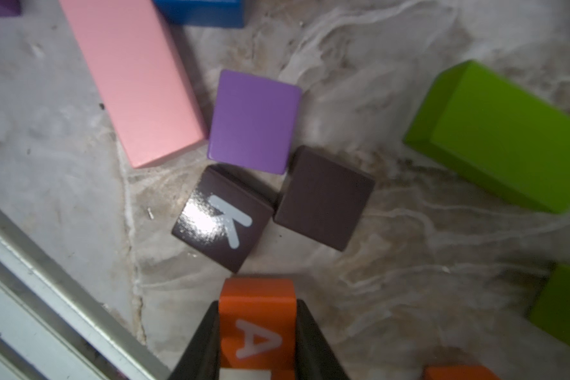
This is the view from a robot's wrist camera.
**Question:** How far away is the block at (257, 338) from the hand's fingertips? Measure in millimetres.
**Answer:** 13 millimetres

